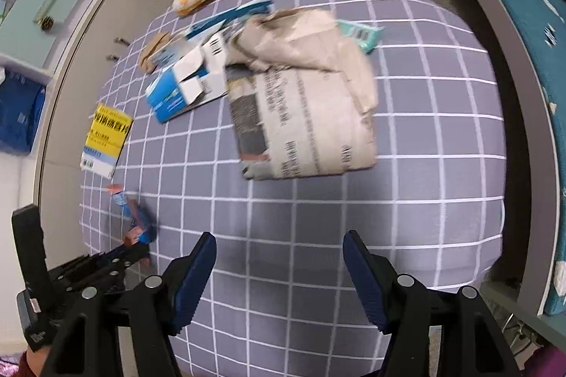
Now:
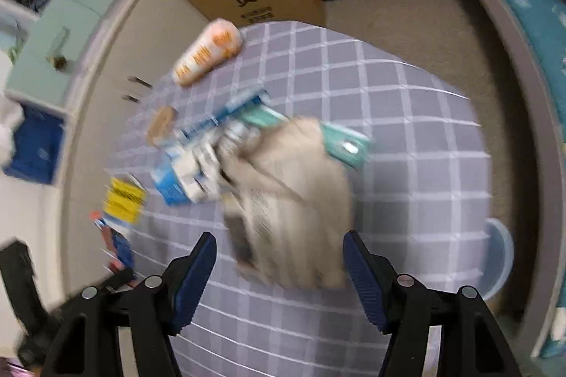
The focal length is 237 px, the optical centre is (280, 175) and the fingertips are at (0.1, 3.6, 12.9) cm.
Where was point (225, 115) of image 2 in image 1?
[233, 17]
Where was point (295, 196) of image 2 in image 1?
[318, 64]
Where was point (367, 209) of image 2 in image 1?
[387, 87]
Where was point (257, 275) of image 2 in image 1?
[271, 168]
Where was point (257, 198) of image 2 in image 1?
[273, 75]
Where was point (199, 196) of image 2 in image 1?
[200, 98]
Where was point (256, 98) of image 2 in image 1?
[265, 5]
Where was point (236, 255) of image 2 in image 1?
[243, 150]
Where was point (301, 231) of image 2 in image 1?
[326, 101]
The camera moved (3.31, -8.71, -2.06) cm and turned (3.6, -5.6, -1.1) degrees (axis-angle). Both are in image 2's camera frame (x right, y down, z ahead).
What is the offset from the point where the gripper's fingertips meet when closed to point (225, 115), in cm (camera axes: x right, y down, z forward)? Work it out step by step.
Match in image 1: (233, 17)
Lens distortion: too large to triangulate
Depth: about 22.6 cm
Right of the camera: about -5.5 cm
Down from the camera: about -6.0 cm
From the fingertips = (right, down, depth) - fingertips = (-5.5, -6.0, 22.6) - (0.1, 3.6, 12.9) = (-5.6, -9.6, 9.7) cm
Would closing now pinch that exact spot? no
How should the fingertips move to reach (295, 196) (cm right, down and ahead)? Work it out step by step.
Match in image 1: (318, 64)
Lens distortion: too large to triangulate
Depth: about 18.2 cm
Right of the camera = (x - centre x) * depth / focal length = (295 - 280) * 18.2 / 237 = 1.2 cm
Down from the camera = (y - centre y) * depth / focal length = (196 - 175) * 18.2 / 237 = 1.6 cm
From the fingertips = (right, down, depth) - fingertips = (1.2, 1.6, 18.2) - (0.1, 3.6, 12.9) = (1.1, -2.0, 5.3) cm
Would closing now pinch that exact spot? no
